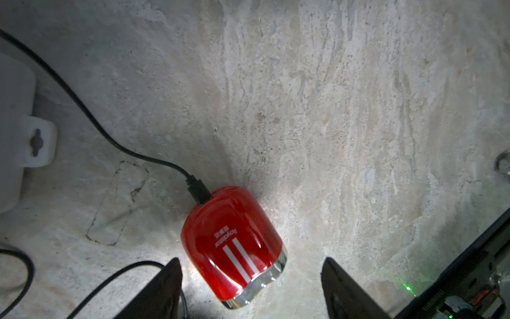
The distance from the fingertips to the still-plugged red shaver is two centimetres.
